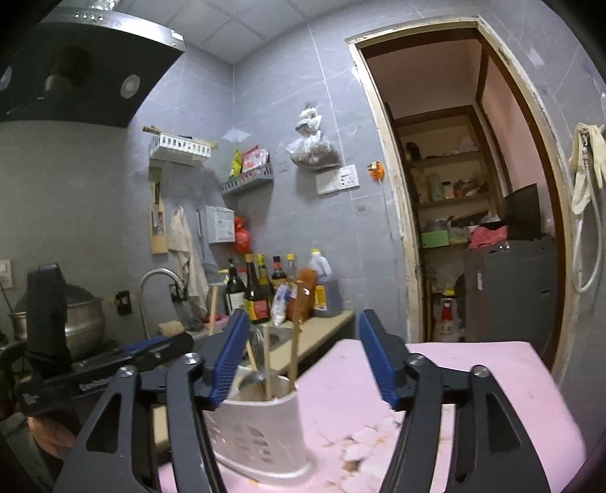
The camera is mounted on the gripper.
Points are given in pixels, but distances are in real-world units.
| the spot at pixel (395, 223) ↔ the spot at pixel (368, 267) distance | 7.3 inches. |
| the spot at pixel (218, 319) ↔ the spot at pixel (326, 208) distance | 24.6 inches. |
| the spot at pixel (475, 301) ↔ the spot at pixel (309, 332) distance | 41.3 inches. |
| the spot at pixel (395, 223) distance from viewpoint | 30.4 inches. |
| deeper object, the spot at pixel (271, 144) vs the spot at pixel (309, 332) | The spot at pixel (271, 144). |
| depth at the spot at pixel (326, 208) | 35.4 inches. |
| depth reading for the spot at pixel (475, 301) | 41.3 inches. |
